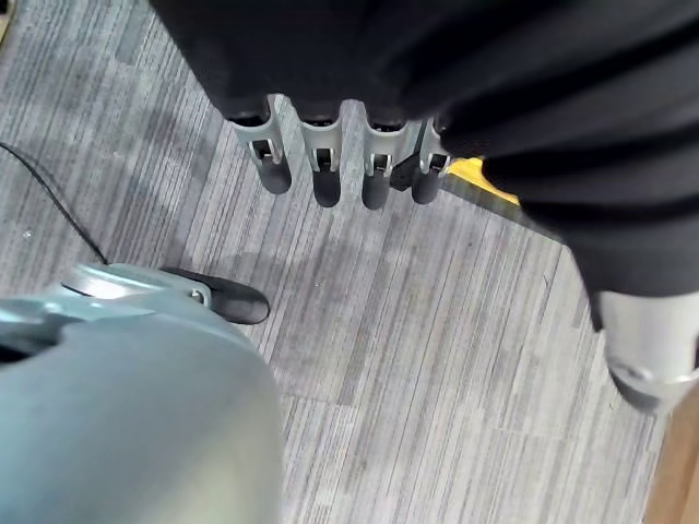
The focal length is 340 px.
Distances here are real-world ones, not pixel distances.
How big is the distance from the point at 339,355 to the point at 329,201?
0.494 metres

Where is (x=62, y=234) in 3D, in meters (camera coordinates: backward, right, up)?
(-0.505, -0.436, 0.072)

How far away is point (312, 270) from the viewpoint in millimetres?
619

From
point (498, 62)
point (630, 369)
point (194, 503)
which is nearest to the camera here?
point (498, 62)

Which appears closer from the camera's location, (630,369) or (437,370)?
(630,369)

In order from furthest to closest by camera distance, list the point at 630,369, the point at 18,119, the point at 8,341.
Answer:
the point at 18,119, the point at 8,341, the point at 630,369

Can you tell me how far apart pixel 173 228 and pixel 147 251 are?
5.3 centimetres

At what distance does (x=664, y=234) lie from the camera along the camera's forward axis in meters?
0.055

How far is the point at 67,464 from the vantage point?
89 mm

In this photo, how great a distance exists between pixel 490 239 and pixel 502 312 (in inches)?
6.58

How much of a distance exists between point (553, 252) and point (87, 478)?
34.94 inches

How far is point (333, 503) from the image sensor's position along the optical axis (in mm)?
664

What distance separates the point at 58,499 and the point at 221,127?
0.586 m

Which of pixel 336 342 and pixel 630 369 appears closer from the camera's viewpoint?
pixel 630 369

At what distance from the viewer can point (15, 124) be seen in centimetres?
47.8

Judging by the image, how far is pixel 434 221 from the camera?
2.267ft

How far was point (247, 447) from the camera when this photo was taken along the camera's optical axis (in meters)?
0.148

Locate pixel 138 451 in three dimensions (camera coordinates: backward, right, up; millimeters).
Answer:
(-105, -67, -52)

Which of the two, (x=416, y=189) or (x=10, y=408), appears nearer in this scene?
(x=10, y=408)

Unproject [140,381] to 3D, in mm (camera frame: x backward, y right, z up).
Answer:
(-126, -80, -37)

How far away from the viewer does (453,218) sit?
0.704 m

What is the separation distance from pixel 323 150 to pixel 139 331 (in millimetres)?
119

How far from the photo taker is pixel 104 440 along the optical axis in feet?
0.330
